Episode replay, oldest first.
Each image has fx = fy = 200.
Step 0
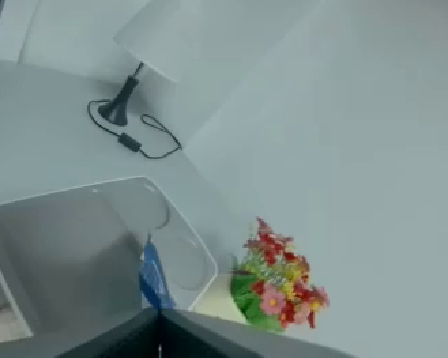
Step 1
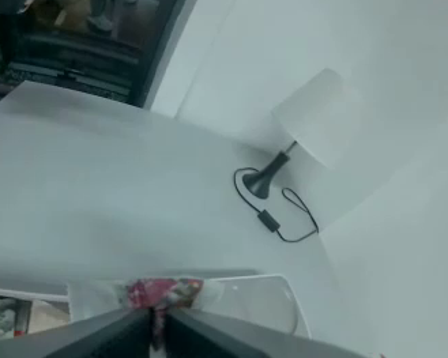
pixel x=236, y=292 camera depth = 9.7 inches
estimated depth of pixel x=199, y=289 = 4.3 inches
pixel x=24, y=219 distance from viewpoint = 7.9 inches
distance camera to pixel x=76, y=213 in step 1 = 10.5 inches
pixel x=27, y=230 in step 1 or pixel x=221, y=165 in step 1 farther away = pixel x=221, y=165 in step 1
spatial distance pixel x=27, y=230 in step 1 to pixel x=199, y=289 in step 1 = 10.9 inches
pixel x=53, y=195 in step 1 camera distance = 10.2 inches
